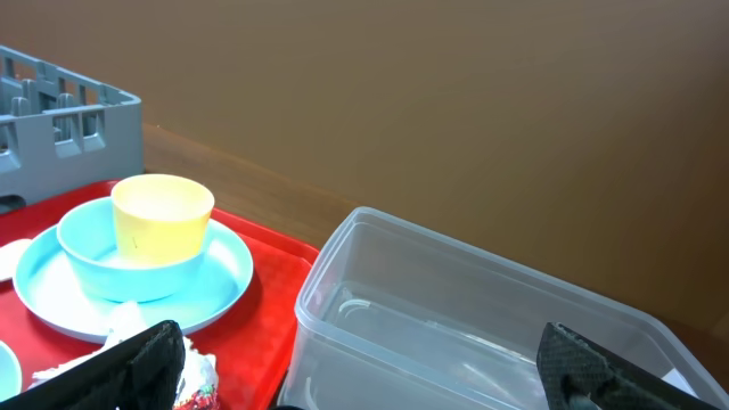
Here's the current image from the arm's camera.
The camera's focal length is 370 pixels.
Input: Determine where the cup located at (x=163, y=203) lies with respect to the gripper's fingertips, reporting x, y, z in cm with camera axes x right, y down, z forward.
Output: (-16.4, -3.5, 21.1)
